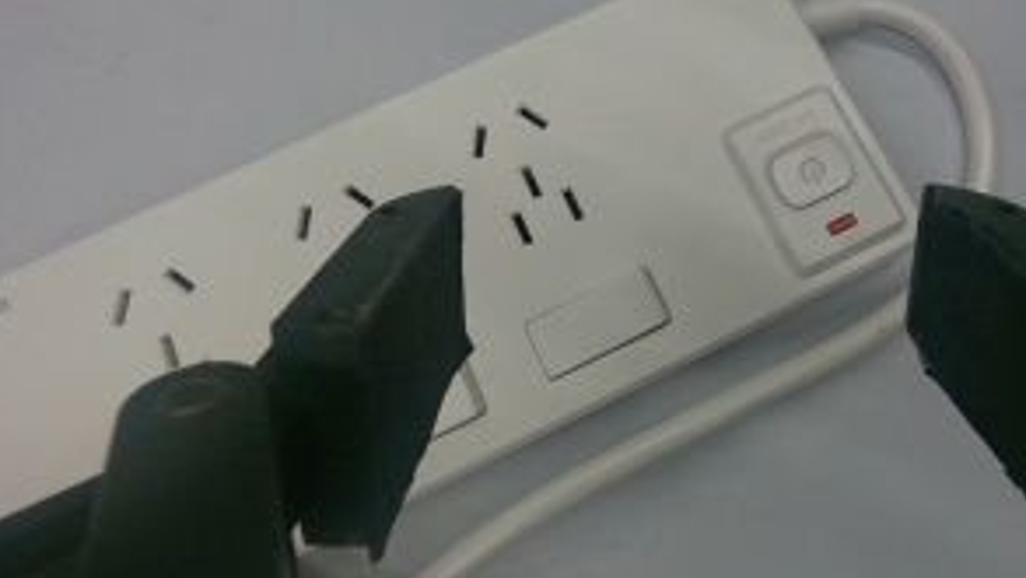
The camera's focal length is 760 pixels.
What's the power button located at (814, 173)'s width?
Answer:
Approximately 18 mm.
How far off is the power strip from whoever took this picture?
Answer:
Approximately 176 mm.
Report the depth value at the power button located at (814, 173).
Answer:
Approximately 171 mm.
